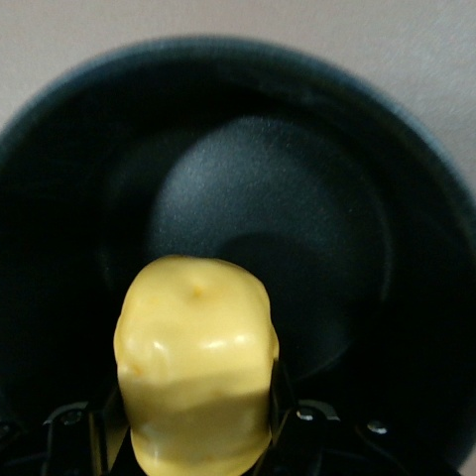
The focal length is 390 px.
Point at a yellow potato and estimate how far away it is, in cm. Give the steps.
Location: (196, 373)
Opposite edges: (117, 365), (277, 365)
Apparent size = 277 - 117 = 160 px
Physical size: about 6.0 cm
Distance from the camera = focal length * physical size / apparent size = 390 * 6.0 / 160 = 14.6 cm
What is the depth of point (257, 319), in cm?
14.5
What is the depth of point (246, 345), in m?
0.139
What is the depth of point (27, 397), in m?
0.146
